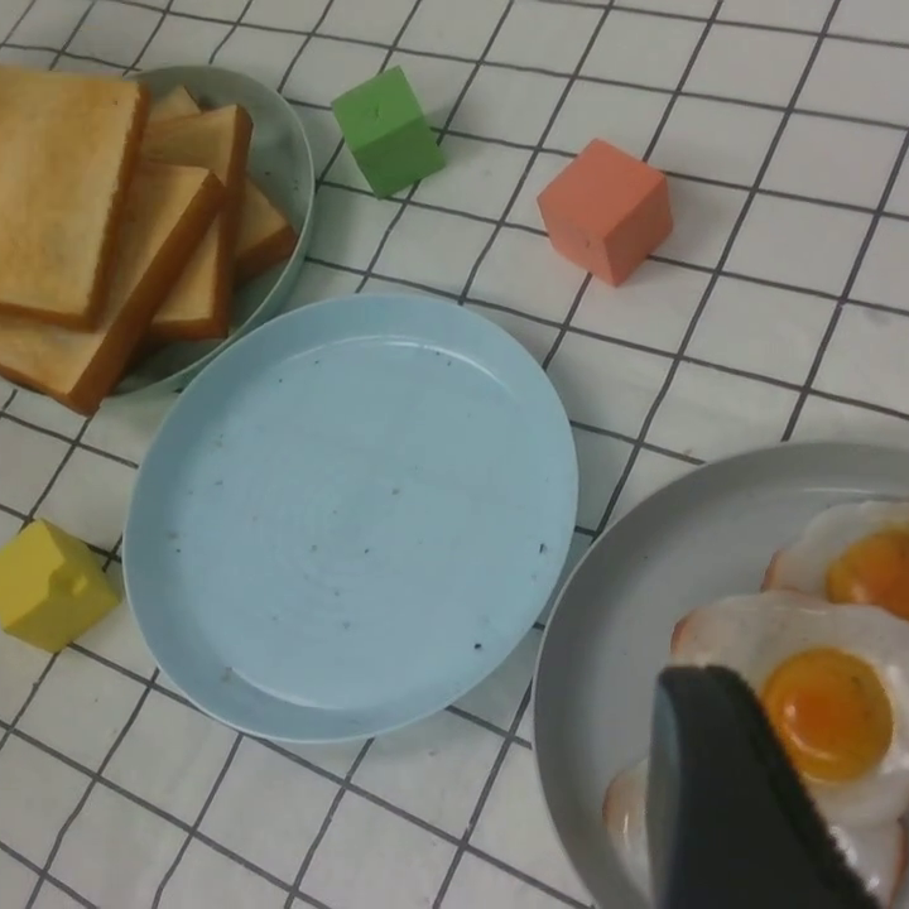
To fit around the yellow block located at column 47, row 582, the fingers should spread 0.051 m.
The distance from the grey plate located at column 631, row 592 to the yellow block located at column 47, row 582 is 0.227 m.
